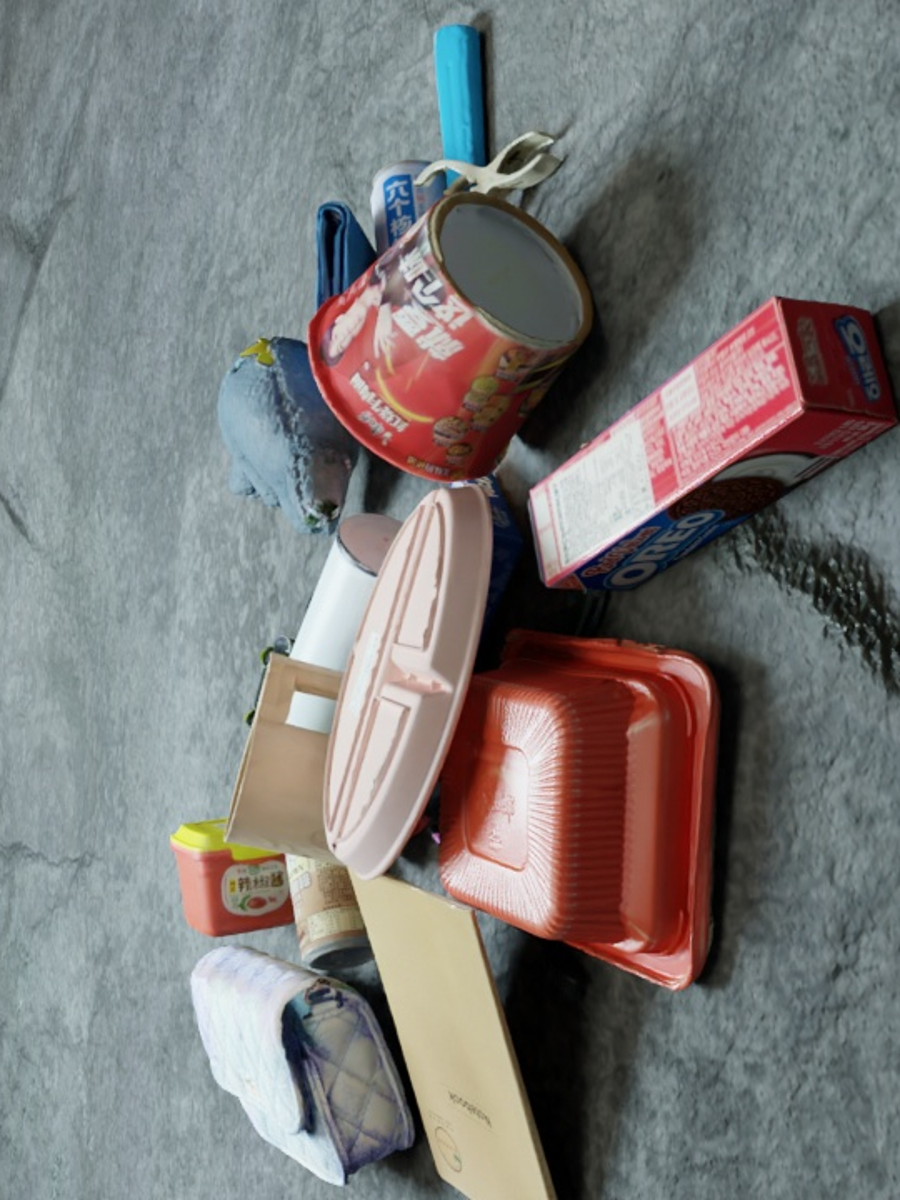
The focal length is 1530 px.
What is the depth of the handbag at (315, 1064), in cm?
101.7
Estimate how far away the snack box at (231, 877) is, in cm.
115.2
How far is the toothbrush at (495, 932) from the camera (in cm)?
88.5
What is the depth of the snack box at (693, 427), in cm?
71.1
